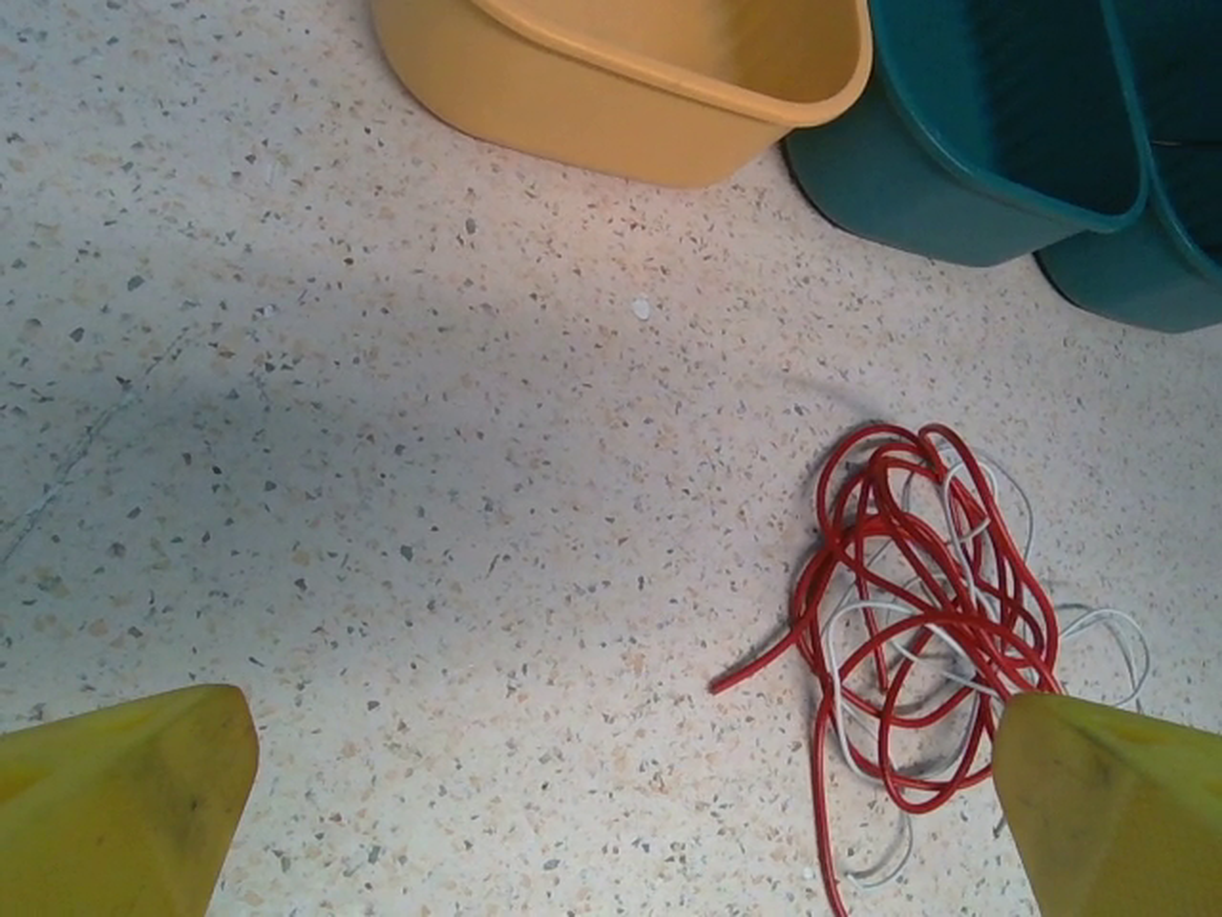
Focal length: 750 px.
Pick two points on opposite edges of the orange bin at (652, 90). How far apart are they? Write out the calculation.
Actual size ≈ 14.1 cm
Edge pixels: (413, 93), (860, 93)
Apparent size = 860 - 413 = 447 px
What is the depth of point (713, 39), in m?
0.303
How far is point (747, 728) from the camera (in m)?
0.237
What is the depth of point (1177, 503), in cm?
39.2
